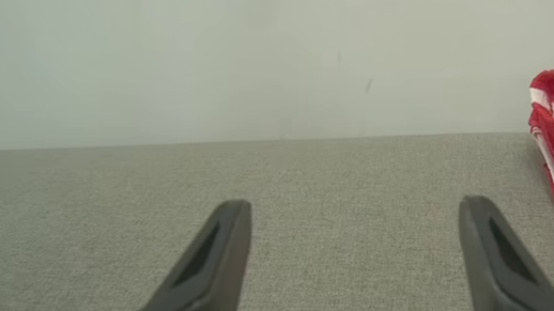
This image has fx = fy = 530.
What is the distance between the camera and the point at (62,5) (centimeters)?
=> 60.4 centimeters
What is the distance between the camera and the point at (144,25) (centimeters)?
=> 59.1 centimeters
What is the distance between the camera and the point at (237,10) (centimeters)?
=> 56.1 centimeters
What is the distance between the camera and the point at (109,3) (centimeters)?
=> 59.2 centimeters
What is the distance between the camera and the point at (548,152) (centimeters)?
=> 31.4 centimeters
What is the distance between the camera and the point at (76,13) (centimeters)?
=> 60.5 centimeters
